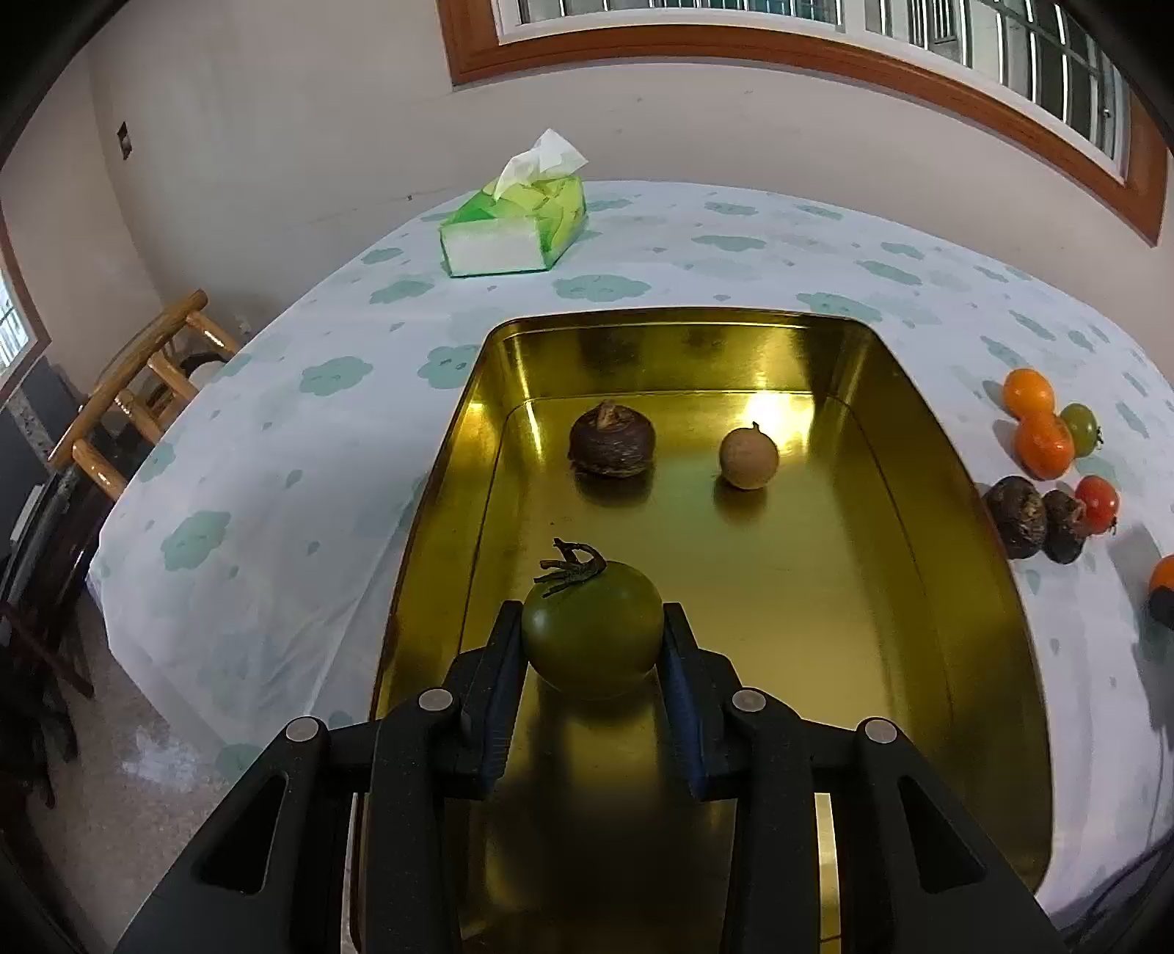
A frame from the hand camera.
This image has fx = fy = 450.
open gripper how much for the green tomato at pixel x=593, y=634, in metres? around 0.034 metres
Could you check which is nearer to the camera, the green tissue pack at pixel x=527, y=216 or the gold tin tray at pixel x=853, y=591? the gold tin tray
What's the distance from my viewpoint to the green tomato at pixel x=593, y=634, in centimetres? around 9.8 centimetres
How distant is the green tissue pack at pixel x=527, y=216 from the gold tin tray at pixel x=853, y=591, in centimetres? around 32.8 centimetres
